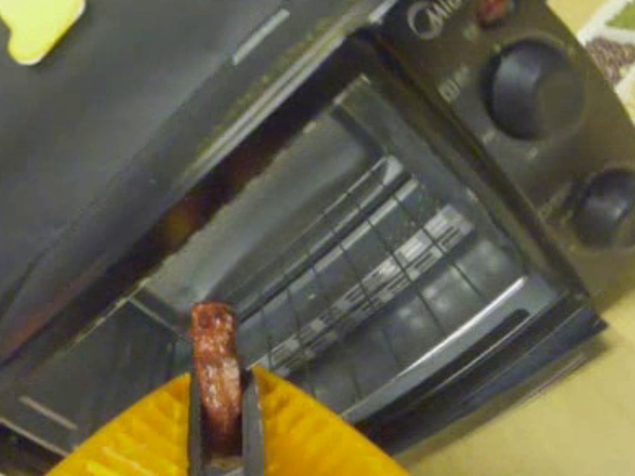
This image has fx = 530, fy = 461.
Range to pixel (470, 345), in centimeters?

24.4 centimeters from the camera.

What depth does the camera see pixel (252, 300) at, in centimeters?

It's about 42.9 centimeters away.

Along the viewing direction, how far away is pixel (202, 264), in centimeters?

About 44.1 centimeters from the camera.

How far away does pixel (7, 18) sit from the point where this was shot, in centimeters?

Its depth is about 47.3 centimeters.

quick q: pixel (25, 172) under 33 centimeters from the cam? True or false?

False.

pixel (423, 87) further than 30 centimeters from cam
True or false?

False.

